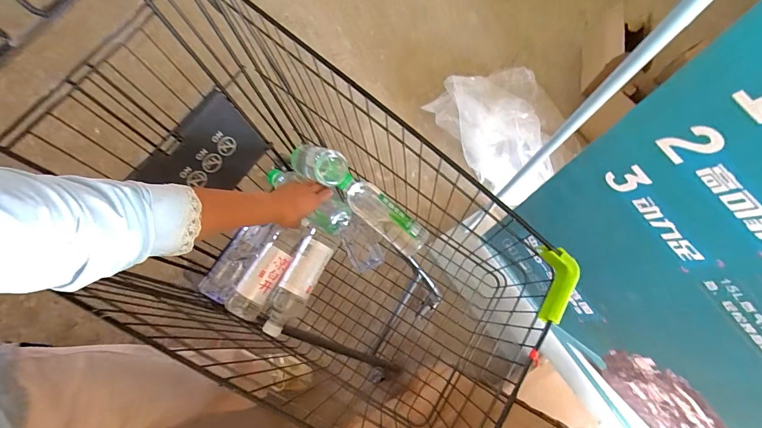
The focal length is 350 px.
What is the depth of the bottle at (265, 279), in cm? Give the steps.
Opposite edges: (288, 228), (237, 316)
Real size ~ 19.7 cm
Size in pixels = sqrt((288 - 237)**2 + (316 - 228)**2) = 102 px
Depth = focal length * real size / size in pixels = 350 * 19.7 / 102 = 67.6 cm
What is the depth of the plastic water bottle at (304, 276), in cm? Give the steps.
Opposite edges: (326, 233), (269, 335)
Real size ~ 22.3 cm
Size in pixels = sqrt((326 - 269)**2 + (335 - 233)**2) = 117 px
Depth = focal length * real size / size in pixels = 350 * 22.3 / 117 = 66.7 cm
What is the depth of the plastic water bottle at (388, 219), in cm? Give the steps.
Opposite edges: (343, 180), (421, 248)
Real size ~ 19.6 cm
Size in pixels = sqrt((421 - 343)**2 + (248 - 180)**2) = 103 px
Depth = focal length * real size / size in pixels = 350 * 19.6 / 103 = 66.6 cm
